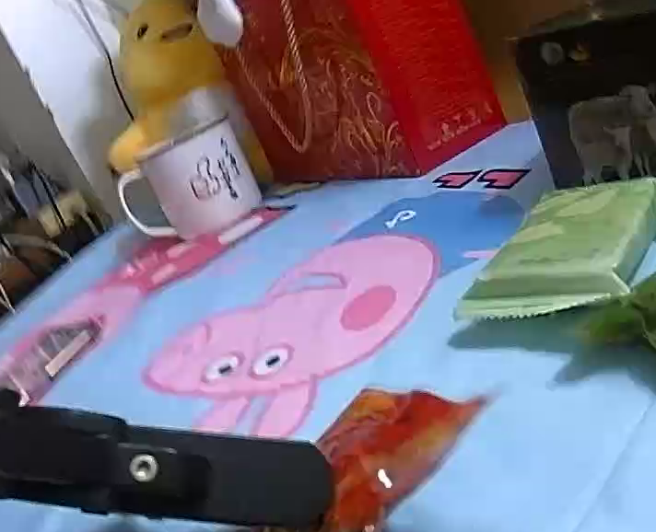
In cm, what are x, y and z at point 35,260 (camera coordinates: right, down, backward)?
(-37.9, -1.6, -84.4)

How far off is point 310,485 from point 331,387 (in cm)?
11.1

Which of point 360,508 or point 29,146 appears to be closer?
point 360,508

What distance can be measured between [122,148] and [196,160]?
122 millimetres

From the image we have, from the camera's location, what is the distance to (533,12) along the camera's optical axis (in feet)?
1.54

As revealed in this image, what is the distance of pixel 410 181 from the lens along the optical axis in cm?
44.8

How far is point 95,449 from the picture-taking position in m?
0.12

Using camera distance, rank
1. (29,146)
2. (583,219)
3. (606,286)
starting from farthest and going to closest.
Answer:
1. (29,146)
2. (583,219)
3. (606,286)

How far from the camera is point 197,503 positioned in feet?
0.41

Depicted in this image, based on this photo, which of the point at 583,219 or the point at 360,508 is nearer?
the point at 360,508

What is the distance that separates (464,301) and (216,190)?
34.7cm

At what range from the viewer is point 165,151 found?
53.5cm

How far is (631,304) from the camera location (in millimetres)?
180

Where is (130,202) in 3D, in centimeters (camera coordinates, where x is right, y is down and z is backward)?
(-16.7, -5.8, -57.3)

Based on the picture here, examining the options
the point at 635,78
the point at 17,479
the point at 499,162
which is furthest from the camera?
the point at 499,162

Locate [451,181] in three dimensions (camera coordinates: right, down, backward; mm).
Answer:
(74, -52, -411)

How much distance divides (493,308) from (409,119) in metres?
0.26

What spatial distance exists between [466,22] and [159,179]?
26.7 cm

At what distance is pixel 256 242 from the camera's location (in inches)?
18.22

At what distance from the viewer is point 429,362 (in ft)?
0.74

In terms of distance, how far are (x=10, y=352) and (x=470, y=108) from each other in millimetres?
409

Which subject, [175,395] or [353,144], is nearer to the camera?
[175,395]

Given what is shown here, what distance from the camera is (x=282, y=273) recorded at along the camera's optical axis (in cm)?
37.9
